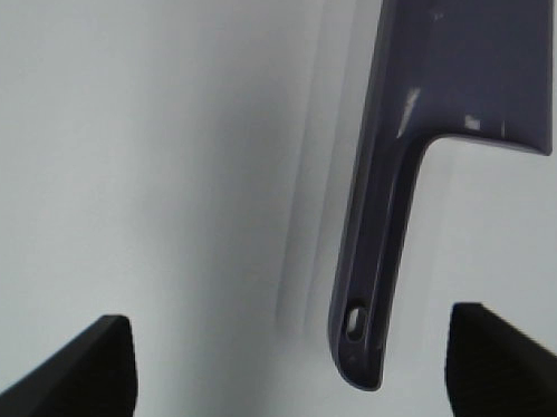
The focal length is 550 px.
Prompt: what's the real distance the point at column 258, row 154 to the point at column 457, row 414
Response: approximately 7.8 inches

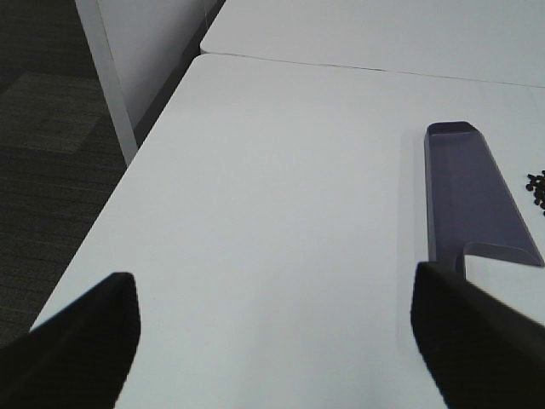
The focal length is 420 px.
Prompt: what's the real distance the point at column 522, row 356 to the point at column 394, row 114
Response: approximately 21.0 inches

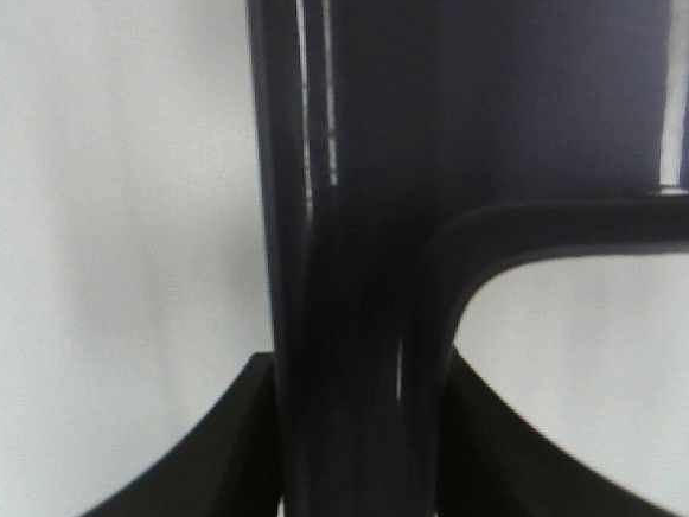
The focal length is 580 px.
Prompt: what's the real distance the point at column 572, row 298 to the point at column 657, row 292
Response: approximately 1.1 inches

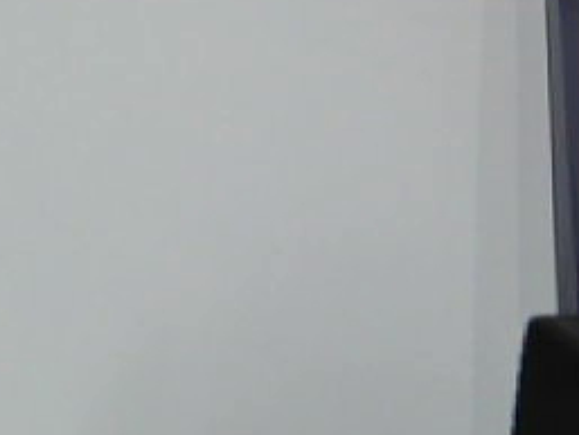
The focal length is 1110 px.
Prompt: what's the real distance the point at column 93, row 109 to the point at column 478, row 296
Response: approximately 7.0 inches

